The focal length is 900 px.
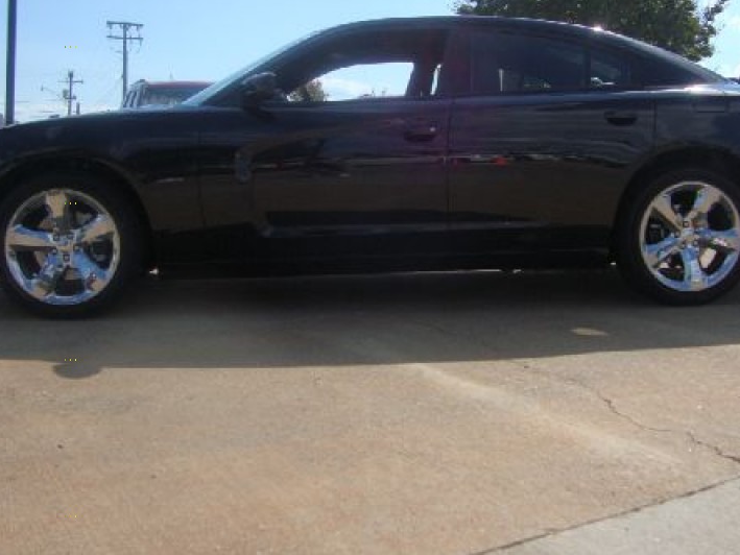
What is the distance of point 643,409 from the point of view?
342 centimetres

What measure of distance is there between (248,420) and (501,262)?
2.08 metres

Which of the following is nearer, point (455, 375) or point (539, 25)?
point (455, 375)

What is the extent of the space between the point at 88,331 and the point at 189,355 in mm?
740

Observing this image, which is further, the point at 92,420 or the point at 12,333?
the point at 12,333

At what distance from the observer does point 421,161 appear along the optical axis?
15.7ft

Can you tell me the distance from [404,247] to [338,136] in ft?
2.27

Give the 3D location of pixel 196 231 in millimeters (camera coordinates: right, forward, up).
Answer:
(-913, 4766, 246)

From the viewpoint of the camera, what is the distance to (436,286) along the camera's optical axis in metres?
5.78

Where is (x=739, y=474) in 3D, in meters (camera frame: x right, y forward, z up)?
(1.17, 2.86, -0.62)

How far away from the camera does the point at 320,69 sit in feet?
16.4

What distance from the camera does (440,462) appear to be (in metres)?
2.98

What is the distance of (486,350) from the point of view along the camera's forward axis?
4.26 metres

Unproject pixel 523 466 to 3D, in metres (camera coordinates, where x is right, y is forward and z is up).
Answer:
(0.50, 2.93, -0.61)

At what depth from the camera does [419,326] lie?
15.5ft

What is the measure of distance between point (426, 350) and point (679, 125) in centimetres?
198

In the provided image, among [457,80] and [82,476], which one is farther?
[457,80]

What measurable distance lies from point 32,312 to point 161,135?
3.83ft

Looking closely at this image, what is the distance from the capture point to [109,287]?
480 cm

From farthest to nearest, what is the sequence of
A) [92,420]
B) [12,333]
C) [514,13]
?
[514,13] > [12,333] > [92,420]

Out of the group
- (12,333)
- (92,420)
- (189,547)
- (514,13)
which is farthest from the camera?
(514,13)

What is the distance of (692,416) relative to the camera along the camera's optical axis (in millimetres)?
3336

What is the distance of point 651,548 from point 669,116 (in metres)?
3.08
